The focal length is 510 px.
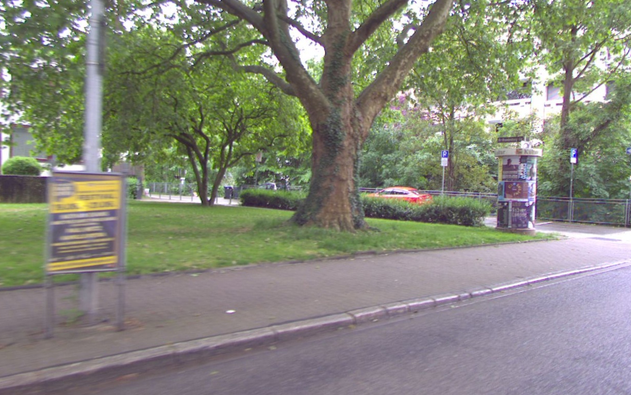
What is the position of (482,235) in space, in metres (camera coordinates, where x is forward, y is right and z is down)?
(14.48, 4.65, 1.02)

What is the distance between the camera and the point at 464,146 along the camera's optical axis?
3214cm

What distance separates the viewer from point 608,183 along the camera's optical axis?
83.0 ft

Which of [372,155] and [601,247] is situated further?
[372,155]

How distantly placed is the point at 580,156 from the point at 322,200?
688 inches

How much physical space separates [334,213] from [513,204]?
7.48m

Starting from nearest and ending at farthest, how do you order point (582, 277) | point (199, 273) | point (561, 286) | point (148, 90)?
point (199, 273) → point (561, 286) → point (582, 277) → point (148, 90)

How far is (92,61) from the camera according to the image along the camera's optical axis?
5.07 metres

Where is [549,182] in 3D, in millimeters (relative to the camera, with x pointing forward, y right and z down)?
(25344, 11385, -729)

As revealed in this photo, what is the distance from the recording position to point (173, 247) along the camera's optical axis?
9.51 m

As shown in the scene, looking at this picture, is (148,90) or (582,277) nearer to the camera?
(582,277)

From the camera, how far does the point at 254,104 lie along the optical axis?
27.6 m

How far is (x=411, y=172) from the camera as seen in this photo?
105ft

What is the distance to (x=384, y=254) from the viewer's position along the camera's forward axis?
11.0 m

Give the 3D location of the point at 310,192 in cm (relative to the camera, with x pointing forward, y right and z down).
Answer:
(1309, -15, -12)

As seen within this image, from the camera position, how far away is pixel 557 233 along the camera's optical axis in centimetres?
1833

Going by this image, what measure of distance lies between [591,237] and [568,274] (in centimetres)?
849

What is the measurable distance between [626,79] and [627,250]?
13674mm

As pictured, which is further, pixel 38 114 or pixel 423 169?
pixel 423 169

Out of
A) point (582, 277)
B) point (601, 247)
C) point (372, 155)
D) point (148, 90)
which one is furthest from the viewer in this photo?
point (372, 155)

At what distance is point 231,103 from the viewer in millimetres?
28871

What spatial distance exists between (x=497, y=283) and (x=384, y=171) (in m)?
25.8

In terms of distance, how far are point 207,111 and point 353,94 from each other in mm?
14077
